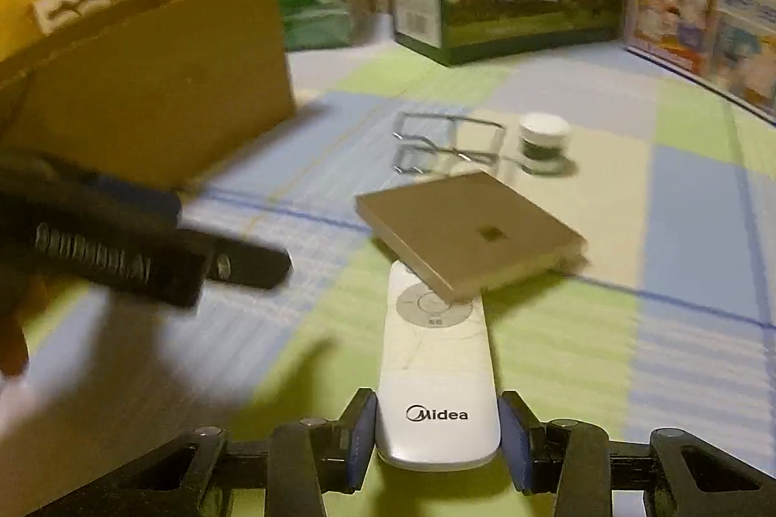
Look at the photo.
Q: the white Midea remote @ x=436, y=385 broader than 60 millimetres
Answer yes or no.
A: no
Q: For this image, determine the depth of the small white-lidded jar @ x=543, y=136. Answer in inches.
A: 11.1 inches
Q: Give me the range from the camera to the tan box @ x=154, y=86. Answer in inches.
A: 10.1 inches
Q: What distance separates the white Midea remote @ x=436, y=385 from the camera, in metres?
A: 0.145 metres
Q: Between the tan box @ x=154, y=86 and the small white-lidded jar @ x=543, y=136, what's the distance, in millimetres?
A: 255 millimetres
